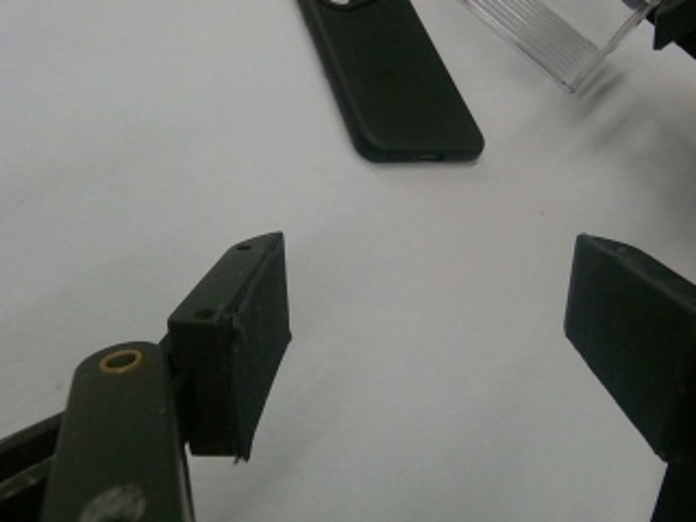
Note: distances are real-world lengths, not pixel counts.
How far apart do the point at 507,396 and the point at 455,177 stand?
11.5 cm

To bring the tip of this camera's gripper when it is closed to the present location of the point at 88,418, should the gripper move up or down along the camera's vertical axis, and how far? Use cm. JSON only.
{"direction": "down", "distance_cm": 1.8}

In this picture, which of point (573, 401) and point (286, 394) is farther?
point (573, 401)

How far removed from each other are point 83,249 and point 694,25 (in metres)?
0.33

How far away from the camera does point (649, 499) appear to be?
0.19 meters

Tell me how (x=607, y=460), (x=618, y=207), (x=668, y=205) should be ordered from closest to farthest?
(x=607, y=460) → (x=618, y=207) → (x=668, y=205)

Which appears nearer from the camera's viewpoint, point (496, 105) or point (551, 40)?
point (496, 105)

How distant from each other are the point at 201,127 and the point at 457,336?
0.465 feet

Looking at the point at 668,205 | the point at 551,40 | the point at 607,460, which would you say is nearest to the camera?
the point at 607,460

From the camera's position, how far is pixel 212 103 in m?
0.22

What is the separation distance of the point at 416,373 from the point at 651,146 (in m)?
0.28

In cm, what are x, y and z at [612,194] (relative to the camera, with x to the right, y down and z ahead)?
(16.8, -4.2, 28.8)

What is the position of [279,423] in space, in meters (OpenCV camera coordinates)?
(-0.023, 0.054, 0.158)

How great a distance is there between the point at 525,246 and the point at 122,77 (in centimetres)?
20.3

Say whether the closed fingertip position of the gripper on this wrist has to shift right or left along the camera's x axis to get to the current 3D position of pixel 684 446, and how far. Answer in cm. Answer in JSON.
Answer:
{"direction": "right", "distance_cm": 3.8}

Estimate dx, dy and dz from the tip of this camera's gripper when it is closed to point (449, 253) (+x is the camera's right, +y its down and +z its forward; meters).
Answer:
(0.030, -0.006, 0.108)

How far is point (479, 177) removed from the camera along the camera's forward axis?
0.25 m

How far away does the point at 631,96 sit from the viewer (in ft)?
1.18

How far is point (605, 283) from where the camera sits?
0.301 feet

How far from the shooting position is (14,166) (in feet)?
0.57

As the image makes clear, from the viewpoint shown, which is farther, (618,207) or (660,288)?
(618,207)

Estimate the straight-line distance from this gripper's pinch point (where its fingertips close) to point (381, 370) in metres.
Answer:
0.08

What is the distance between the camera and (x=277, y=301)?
0.10 meters

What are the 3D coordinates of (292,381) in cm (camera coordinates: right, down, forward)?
(-1.9, 4.2, 16.7)

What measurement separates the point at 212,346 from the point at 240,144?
6.04 inches

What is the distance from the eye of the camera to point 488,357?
7.77 inches

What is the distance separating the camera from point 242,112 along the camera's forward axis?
0.22 metres
